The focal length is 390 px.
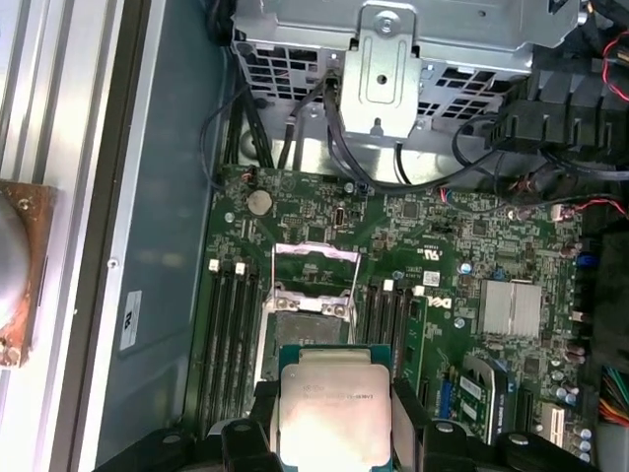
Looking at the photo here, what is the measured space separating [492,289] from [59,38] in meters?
0.439

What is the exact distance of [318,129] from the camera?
34.2 centimetres

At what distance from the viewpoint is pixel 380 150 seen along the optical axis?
13.40 inches

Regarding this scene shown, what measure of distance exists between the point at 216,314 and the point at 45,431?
0.184 m

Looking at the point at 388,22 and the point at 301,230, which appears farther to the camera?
the point at 301,230

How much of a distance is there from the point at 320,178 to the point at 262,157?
0.054 metres

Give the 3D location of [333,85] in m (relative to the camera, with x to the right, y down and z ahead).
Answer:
(0.013, -0.103, 0.267)

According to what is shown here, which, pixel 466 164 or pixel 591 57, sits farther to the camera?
pixel 466 164

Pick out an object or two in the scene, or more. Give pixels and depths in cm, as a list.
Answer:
- cpu (329, 394): 14.8 cm
- motherboard (472, 236): 31.9 cm

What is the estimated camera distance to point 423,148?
13.36 inches

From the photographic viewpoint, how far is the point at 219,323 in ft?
1.020

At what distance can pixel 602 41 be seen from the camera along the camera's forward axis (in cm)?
24.1

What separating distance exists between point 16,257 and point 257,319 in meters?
0.204

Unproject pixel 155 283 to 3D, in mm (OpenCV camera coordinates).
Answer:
(-95, 28, 231)

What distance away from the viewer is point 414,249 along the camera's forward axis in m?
0.319

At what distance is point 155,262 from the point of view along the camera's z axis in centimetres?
22.7

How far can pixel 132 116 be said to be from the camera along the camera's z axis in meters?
0.173

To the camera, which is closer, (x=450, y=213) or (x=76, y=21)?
(x=450, y=213)
